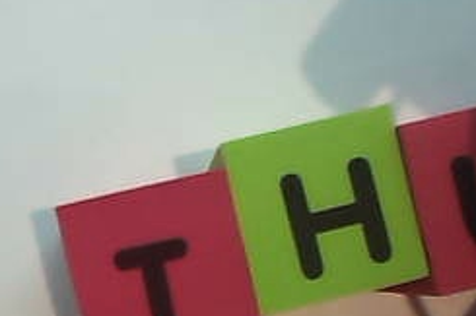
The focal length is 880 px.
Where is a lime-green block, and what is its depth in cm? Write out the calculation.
Pixel: (292, 175)
Edges: (301, 126), (341, 296)
Span in pixels = sqrt((341 - 301)**2 + (296 - 126)**2) = 175 px
Real span ~ 5.0 cm
Distance from the camera = focal length * real span / span in pixels = 880 * 5.0 / 175 = 25.1 cm
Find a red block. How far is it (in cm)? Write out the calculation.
Pixel: (154, 252)
Edges: (76, 293), (243, 253)
Span in pixels = sqrt((243 - 76)**2 + (293 - 253)**2) = 172 px
Real span ~ 4.7 cm
Distance from the camera = focal length * real span / span in pixels = 880 * 4.7 / 172 = 24.0 cm
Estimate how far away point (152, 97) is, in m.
0.301
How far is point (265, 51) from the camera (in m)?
0.303
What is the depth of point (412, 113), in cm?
30.3
